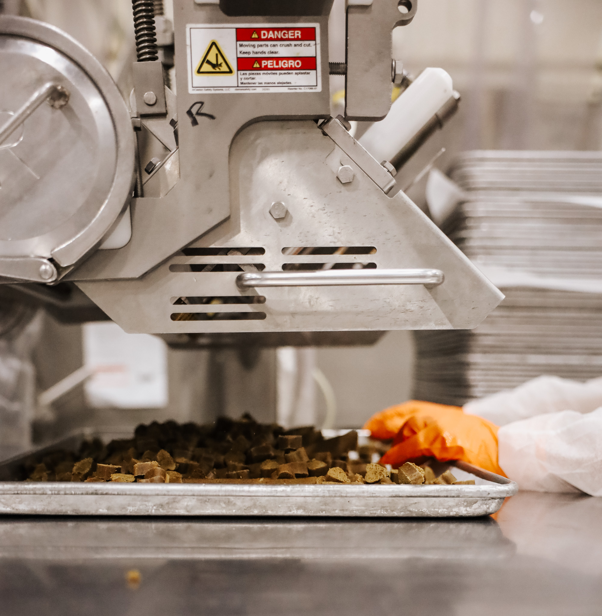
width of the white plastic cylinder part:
1.7 inches
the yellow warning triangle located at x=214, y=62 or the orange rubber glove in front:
the yellow warning triangle
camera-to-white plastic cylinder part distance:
32.7 inches
